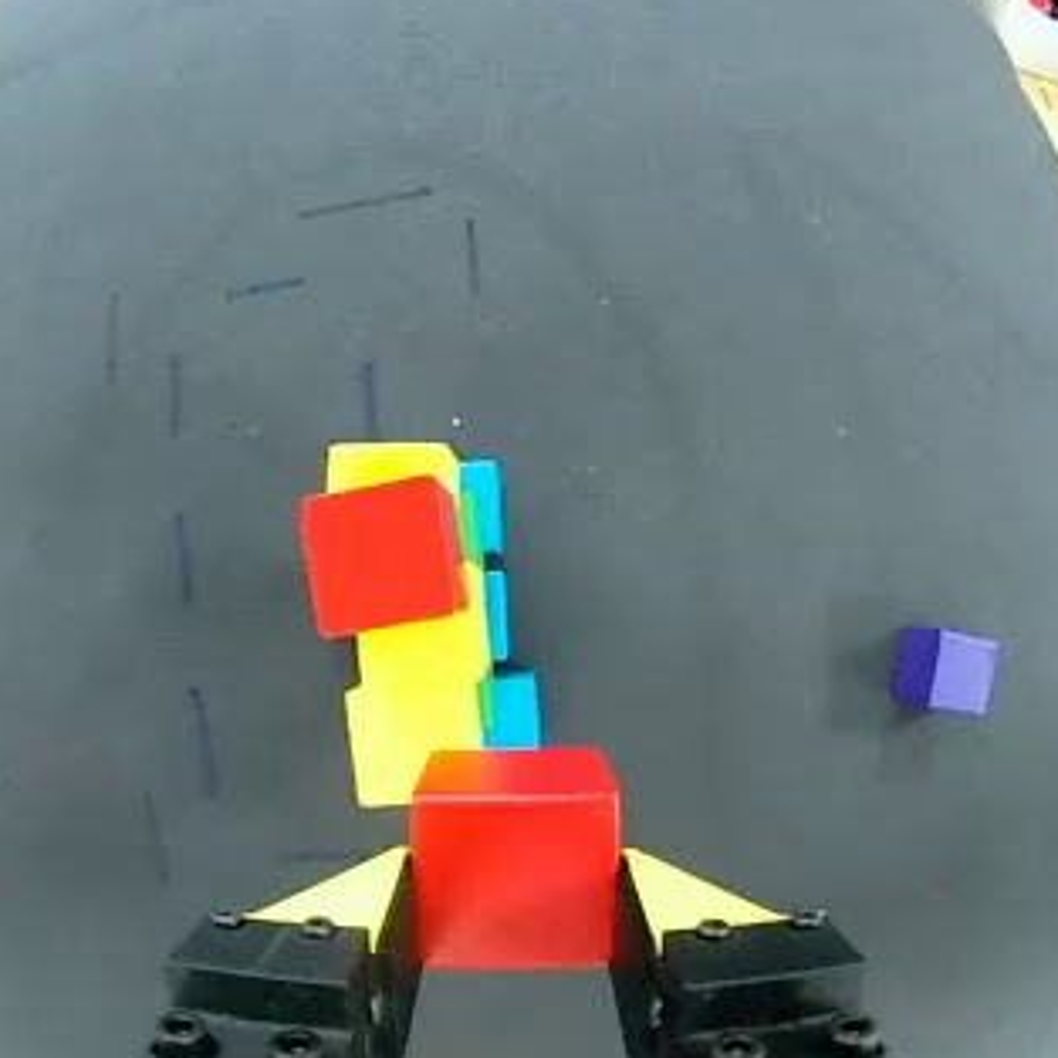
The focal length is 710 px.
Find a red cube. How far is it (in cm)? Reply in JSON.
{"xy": [380, 542], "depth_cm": 14.5}
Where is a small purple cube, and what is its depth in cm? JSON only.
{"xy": [948, 667], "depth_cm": 23.1}
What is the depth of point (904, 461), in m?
0.263
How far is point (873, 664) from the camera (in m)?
0.262
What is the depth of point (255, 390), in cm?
26.5
